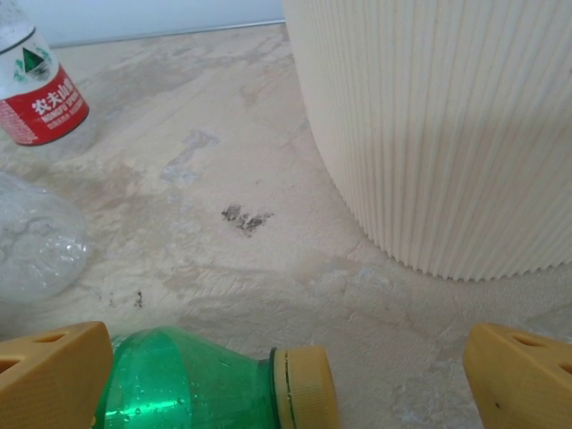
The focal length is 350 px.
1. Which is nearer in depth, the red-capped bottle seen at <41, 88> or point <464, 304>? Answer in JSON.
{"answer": "point <464, 304>"}
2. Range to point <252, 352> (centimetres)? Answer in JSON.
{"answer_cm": 16.2}
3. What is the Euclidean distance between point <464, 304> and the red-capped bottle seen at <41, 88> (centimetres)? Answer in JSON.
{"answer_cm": 29.7}
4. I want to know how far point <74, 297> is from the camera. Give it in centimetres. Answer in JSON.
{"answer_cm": 20.0}
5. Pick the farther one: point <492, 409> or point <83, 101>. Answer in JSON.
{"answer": "point <83, 101>"}
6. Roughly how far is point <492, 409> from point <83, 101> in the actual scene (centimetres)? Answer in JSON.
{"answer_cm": 32.4}
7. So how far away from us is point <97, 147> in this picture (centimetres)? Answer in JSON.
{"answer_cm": 29.5}
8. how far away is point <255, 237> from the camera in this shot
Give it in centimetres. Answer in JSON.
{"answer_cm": 20.4}
